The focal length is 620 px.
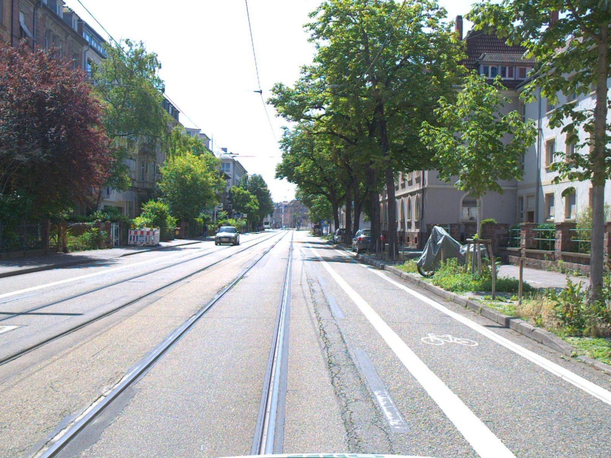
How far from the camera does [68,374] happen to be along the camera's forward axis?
6273 millimetres

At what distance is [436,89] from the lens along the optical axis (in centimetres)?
2857

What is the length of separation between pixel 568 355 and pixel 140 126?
39.0 meters

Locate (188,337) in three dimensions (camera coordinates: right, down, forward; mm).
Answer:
(-1607, 1428, 8473)

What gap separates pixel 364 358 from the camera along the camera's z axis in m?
7.29

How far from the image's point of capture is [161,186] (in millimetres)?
65426

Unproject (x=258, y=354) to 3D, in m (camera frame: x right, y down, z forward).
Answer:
(-0.56, 1.44, 7.42)

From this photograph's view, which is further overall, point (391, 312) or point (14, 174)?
point (14, 174)

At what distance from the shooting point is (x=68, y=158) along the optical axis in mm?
25685

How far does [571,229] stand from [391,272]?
6135 mm

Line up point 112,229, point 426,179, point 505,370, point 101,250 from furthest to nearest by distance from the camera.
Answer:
1. point 426,179
2. point 112,229
3. point 101,250
4. point 505,370

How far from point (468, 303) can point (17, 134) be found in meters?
19.8

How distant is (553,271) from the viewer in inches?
787

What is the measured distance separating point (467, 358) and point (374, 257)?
2389cm

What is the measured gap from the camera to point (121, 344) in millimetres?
7960

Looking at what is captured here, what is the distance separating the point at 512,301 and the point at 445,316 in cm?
234

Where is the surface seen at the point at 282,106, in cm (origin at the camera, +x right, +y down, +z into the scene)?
(-126, -630, 3313)

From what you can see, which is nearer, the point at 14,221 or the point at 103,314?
the point at 103,314

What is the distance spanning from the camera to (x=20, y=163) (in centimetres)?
2425

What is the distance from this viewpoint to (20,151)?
77.3ft

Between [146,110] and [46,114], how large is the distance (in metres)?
17.4

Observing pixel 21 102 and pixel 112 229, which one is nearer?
pixel 21 102

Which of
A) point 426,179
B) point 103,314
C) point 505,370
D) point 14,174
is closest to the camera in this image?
point 505,370
